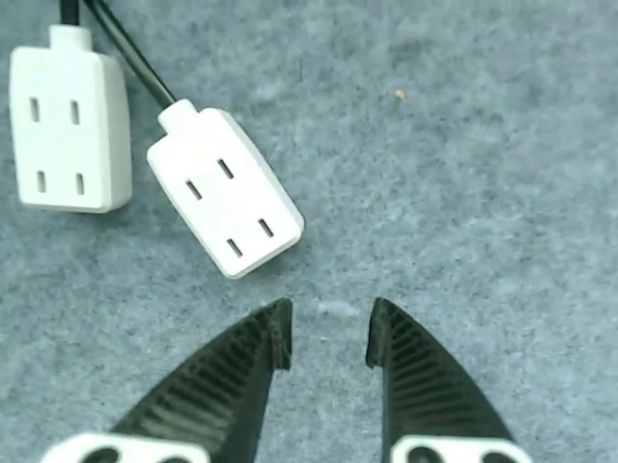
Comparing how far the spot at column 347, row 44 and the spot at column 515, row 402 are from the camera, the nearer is the spot at column 347, row 44.
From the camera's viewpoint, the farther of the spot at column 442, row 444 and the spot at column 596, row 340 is the spot at column 596, row 340.
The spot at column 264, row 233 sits 14 cm from the camera.
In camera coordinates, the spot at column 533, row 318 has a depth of 16 cm.
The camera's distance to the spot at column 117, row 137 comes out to 14 cm.
